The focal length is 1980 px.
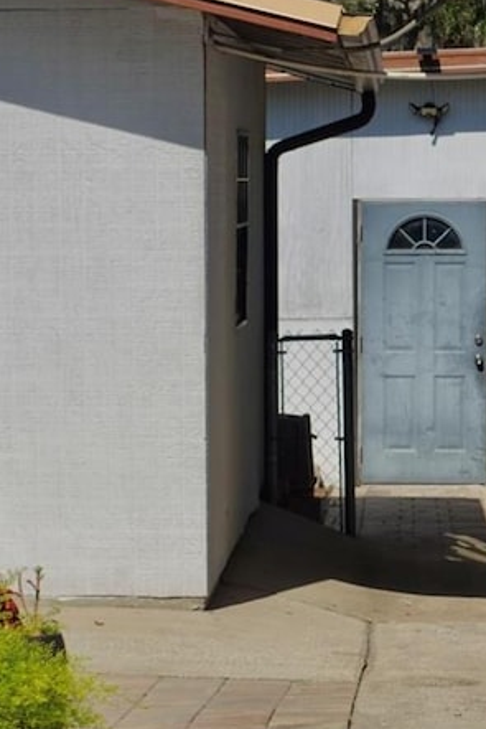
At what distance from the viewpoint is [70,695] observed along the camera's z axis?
631 centimetres

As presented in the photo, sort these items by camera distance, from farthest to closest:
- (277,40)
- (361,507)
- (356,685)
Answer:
1. (361,507)
2. (277,40)
3. (356,685)

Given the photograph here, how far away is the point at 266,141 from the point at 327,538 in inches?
147

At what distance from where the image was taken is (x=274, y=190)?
42.8ft

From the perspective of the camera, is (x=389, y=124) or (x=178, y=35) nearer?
(x=178, y=35)

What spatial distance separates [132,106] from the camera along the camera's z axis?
31.0 ft

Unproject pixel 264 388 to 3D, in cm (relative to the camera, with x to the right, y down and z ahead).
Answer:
(14, 16, 1309)

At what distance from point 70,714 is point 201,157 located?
3.77 meters

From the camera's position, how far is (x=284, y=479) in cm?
1375

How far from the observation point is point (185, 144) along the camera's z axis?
372 inches

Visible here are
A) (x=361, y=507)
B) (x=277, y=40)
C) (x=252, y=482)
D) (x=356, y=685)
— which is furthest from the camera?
(x=361, y=507)

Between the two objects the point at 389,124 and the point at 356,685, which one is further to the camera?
the point at 389,124

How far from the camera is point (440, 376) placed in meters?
16.8

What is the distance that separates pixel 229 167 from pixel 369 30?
5.13ft

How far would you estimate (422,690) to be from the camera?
806cm

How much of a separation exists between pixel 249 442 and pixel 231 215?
5.64ft

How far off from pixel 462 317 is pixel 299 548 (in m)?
5.50

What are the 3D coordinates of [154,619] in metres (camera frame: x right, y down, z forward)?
(-0.42, 1.20, 9.32)

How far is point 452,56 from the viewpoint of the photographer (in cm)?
1564

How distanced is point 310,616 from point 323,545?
2.39 meters

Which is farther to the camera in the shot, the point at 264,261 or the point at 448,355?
the point at 448,355

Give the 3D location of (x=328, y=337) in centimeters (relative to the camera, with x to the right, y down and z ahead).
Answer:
(58, -18, 1342)

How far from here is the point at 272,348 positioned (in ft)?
43.7
